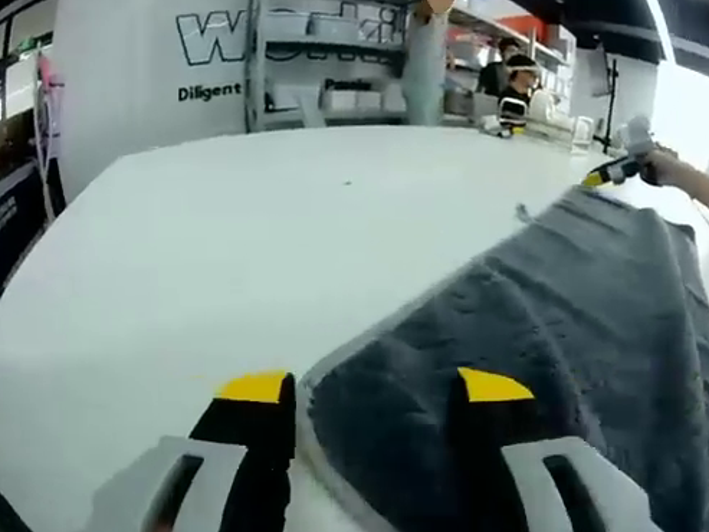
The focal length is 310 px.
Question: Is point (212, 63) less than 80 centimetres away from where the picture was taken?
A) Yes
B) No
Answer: B

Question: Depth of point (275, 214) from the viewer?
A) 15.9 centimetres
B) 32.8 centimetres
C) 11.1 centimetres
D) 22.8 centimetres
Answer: B

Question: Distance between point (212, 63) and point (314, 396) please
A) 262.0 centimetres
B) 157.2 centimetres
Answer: A

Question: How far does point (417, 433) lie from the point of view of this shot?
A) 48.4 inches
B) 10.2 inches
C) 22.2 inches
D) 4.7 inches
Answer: D

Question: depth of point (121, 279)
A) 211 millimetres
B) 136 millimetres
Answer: A

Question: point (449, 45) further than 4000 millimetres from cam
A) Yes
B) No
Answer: B

